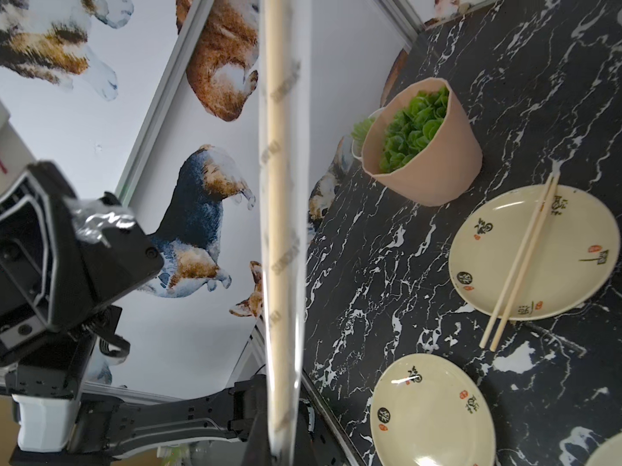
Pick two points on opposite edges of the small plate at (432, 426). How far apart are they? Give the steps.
True span: about 14.6 cm
Edge pixels: (376, 449), (489, 411)
Apparent span = sqrt((489 - 376)^2 + (449 - 411)^2) = 119 px
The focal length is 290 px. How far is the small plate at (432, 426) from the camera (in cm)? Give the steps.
Distance = focal length * true span / apparent span = 290 * 14.6 / 119 = 35.6 cm
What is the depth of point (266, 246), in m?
0.067
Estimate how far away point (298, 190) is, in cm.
6.4
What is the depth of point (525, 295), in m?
0.313
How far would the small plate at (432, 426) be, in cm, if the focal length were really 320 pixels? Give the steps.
Distance = focal length * true span / apparent span = 320 * 14.6 / 119 = 39.3 cm
